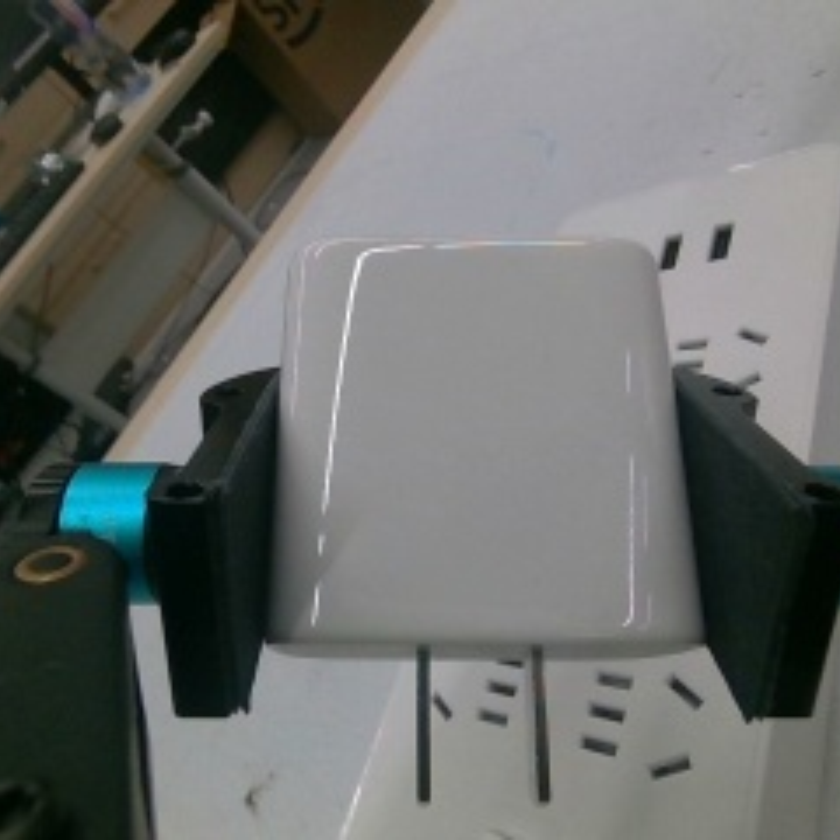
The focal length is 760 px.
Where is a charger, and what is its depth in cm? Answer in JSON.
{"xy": [474, 446], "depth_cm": 7.8}
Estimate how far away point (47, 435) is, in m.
2.490
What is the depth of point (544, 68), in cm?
38.4
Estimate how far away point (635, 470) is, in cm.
7.6
